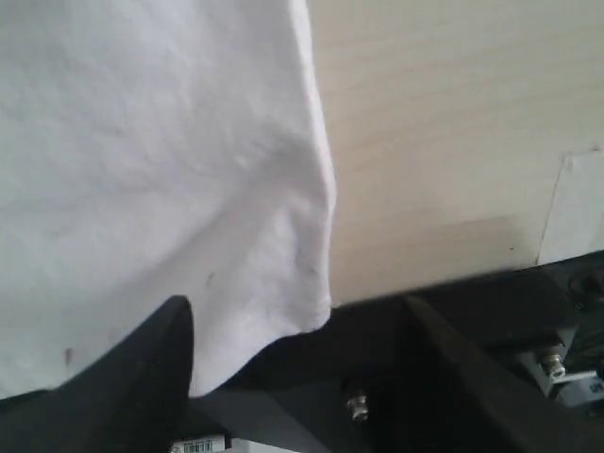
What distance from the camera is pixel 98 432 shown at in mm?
63

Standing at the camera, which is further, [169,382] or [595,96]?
[595,96]

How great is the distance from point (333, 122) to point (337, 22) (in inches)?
0.99

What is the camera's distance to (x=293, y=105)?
0.115 m

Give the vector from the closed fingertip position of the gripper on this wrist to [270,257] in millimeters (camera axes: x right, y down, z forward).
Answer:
(-9, -16, 30)

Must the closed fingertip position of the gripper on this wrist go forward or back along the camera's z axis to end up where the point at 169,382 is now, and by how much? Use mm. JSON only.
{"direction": "back", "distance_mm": 31}

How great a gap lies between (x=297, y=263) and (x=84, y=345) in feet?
0.275

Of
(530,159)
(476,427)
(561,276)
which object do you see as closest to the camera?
(476,427)

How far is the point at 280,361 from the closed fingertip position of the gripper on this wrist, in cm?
6.1

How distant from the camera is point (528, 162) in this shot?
5.53 inches

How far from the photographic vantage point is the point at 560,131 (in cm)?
13.5

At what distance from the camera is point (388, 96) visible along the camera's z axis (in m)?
0.117

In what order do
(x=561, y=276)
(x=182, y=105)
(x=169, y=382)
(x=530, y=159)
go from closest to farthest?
(x=169, y=382), (x=182, y=105), (x=530, y=159), (x=561, y=276)

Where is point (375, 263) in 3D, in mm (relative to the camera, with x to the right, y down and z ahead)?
(26, 20, 164)

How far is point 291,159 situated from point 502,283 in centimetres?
9.9

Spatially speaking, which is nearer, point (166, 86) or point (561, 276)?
point (166, 86)

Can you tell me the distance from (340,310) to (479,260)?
5.5cm

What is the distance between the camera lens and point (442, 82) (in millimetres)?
118

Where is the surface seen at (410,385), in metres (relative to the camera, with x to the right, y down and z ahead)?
(0.023, 0.037, 0.097)

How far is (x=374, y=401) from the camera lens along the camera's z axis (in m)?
0.183

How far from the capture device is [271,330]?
167mm

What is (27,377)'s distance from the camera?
6.92 inches

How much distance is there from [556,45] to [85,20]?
0.110 m

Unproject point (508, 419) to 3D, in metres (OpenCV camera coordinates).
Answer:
(0.030, 0.031, 0.068)

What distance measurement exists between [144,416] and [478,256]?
0.129 meters

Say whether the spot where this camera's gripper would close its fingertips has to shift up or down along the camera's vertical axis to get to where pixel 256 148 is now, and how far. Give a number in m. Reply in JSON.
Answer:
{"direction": "up", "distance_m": 0.048}

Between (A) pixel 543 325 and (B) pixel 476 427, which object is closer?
(B) pixel 476 427
